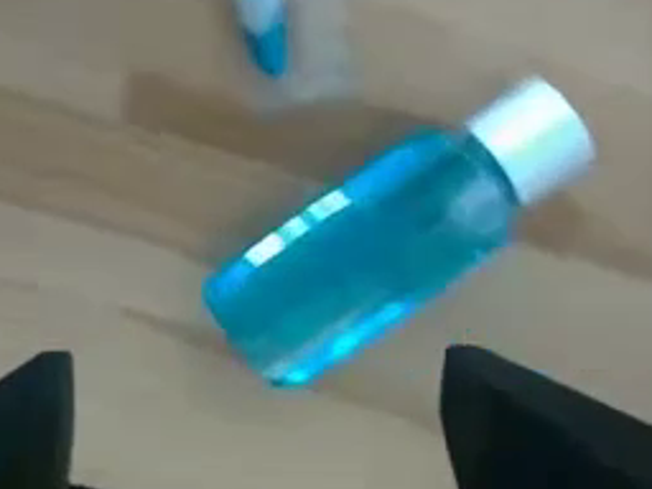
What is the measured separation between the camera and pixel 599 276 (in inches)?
9.23

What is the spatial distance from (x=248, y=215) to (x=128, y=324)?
42mm

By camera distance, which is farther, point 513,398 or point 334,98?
point 334,98

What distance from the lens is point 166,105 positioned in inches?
7.51

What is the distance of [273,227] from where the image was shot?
7.85 inches

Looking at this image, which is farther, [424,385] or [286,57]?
[424,385]

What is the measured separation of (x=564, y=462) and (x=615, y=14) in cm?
15.4

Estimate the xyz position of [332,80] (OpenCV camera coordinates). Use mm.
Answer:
(1, -39, 198)

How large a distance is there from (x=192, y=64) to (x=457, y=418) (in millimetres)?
114

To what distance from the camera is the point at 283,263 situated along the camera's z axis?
19.6cm

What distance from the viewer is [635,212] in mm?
230

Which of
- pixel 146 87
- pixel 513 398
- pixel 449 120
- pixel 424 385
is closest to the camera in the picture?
pixel 513 398

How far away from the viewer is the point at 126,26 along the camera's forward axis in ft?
0.599

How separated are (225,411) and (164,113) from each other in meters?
0.082

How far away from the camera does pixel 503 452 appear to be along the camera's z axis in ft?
0.310

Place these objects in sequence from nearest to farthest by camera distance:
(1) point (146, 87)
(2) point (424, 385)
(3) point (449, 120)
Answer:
(1) point (146, 87), (3) point (449, 120), (2) point (424, 385)

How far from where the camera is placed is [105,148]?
0.191 meters

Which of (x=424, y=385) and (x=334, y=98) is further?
(x=424, y=385)

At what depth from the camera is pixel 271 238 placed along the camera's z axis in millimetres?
198

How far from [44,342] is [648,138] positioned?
161 mm

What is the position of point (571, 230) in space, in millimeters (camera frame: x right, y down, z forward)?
(62, -4, 228)

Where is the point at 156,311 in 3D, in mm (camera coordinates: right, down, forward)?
(-43, 17, 208)

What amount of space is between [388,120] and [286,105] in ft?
0.083
